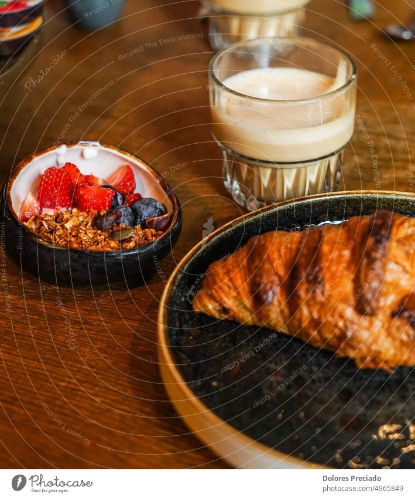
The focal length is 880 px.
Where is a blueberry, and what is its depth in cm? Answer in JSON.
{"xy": [146, 209], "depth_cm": 48.1}
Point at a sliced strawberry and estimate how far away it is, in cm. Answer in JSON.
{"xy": [55, 189], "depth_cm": 48.9}
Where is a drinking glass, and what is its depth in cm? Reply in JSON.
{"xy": [280, 124], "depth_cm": 50.6}
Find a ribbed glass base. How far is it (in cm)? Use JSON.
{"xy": [277, 179], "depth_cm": 52.8}
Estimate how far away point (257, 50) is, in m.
0.560
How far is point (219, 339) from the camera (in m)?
0.428
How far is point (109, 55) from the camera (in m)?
0.711
